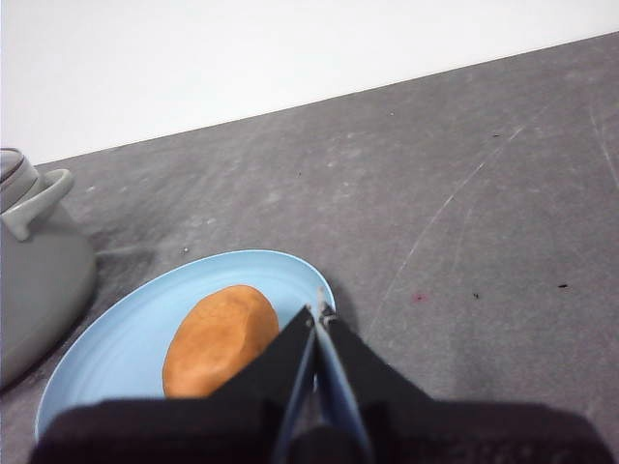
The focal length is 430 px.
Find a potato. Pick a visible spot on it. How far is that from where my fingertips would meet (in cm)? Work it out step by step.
Where the fingertips would meet: pixel (316, 314), depth ~ 13.4 cm
Potato: pixel (230, 326), depth ~ 24.5 cm
Ahead = object depth - fingertip depth = 24.5 - 13.4 = 11.1 cm
Right of the fingertips ~ -4.8 cm
Down from the fingertips ~ 2.8 cm
Total distance = sqrt(ahead**2 + right**2 + down**2) = sqrt(11.1**2 + (-4.8)**2 + 2.8**2) = 12.4 cm
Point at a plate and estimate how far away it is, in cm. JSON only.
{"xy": [114, 362], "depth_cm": 31.7}
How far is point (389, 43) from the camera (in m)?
0.704
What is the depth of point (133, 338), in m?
0.333
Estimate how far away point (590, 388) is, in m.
0.218
